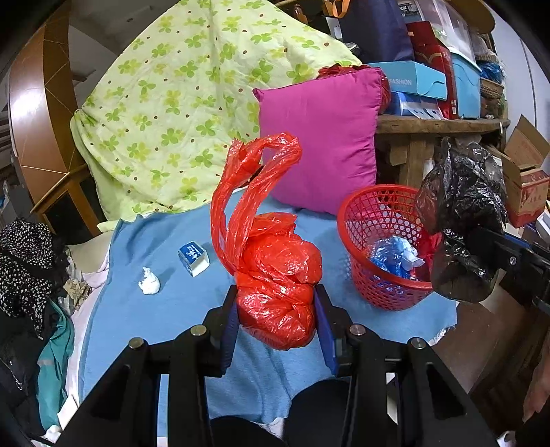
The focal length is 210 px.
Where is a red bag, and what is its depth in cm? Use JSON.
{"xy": [275, 267], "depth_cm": 10.6}
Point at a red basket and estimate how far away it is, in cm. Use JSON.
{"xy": [378, 211], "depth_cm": 39.4}
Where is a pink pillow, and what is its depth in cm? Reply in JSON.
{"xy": [331, 113], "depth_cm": 38.8}
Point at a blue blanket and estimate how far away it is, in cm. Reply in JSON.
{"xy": [256, 390], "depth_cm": 26.7}
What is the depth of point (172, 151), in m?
0.940
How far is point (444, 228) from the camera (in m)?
0.103
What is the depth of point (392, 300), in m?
0.285
